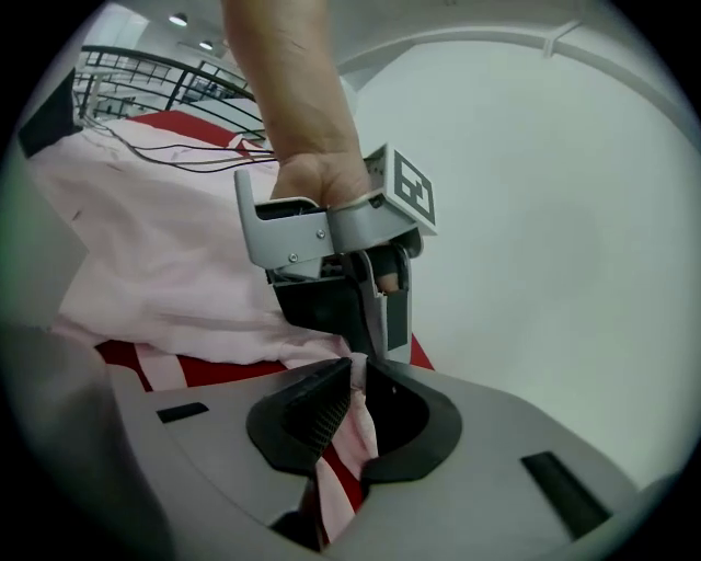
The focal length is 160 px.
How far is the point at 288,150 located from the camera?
4.39 inches

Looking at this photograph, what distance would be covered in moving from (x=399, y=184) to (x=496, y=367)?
38.4 centimetres

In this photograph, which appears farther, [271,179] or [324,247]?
[271,179]

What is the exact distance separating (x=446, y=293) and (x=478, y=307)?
0.252 feet

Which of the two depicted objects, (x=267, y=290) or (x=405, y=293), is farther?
(x=267, y=290)

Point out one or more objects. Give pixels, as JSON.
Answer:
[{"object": "pink cloth", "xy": [348, 433]}]

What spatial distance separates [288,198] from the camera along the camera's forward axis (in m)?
0.106

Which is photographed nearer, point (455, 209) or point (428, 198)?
point (428, 198)

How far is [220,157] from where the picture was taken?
278mm

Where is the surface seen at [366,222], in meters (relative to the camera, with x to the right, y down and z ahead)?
(0.006, -0.037, 0.107)

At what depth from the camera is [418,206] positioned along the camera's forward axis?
12.0 centimetres

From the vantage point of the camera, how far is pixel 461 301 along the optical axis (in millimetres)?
328

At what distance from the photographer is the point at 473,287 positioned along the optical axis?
31.7 cm

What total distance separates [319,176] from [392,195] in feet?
0.184

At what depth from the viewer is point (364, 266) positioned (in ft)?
0.402

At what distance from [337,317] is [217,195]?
0.914ft

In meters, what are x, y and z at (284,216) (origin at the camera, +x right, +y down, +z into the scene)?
(-0.050, -0.043, 0.104)

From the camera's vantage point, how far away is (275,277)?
123 millimetres
